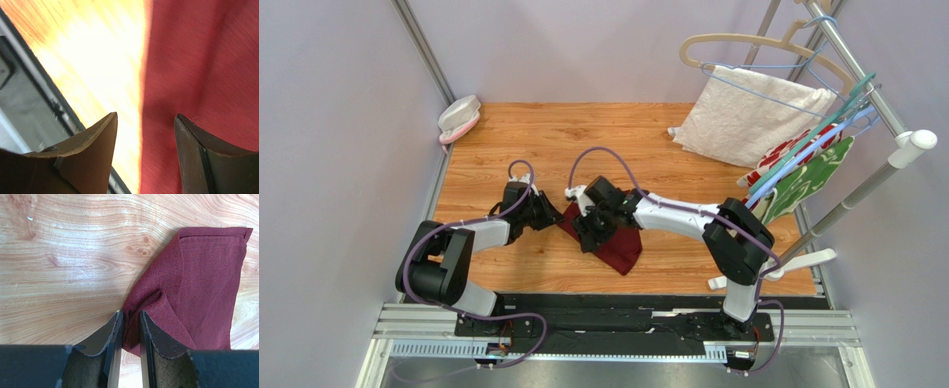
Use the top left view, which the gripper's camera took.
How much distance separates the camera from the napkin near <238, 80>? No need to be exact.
Approx. 6 in.
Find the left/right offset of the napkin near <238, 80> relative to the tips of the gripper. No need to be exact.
3 in right.
